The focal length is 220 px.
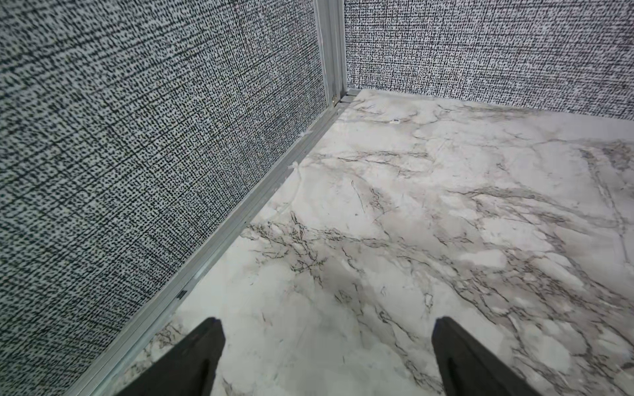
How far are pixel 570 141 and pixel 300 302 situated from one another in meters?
0.371

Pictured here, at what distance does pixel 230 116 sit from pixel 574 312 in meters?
0.388

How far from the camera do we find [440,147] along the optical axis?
29.8 cm

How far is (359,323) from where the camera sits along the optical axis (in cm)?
18.2

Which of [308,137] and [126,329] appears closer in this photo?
[126,329]

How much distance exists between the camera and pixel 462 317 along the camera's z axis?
17.5 centimetres

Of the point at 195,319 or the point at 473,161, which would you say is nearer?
the point at 195,319

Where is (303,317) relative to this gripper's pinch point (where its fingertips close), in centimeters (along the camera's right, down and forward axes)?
(-1.6, 4.3, 9.5)

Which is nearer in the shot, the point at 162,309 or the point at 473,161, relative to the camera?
the point at 162,309

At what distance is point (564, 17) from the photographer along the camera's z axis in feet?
0.927

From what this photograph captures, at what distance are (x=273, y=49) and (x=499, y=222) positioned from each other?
0.350 meters

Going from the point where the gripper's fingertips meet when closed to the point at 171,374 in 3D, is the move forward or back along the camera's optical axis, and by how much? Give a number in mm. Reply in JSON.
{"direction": "back", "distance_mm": 30}

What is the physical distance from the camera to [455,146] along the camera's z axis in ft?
0.968

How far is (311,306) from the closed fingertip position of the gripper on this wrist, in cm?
10.7

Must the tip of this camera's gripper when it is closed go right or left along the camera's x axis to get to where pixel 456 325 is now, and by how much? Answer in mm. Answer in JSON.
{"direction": "right", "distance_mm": 51}

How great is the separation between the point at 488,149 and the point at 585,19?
0.192m

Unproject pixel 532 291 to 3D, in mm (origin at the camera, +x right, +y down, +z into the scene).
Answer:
(171, 69, 180)

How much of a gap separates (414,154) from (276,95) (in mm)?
223

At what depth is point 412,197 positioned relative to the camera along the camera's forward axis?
0.829 ft

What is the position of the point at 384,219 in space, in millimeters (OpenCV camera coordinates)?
(67, 18, 240)

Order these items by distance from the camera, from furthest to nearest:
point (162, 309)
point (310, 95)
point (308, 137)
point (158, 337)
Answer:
point (310, 95), point (308, 137), point (162, 309), point (158, 337)

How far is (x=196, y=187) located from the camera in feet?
0.929

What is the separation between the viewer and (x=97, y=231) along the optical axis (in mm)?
215

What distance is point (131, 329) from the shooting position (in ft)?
0.769

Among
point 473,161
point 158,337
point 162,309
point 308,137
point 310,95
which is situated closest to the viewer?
point 158,337

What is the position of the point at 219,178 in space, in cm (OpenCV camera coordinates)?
(-14.3, -3.0, 30.7)

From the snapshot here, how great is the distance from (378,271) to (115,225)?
267 mm
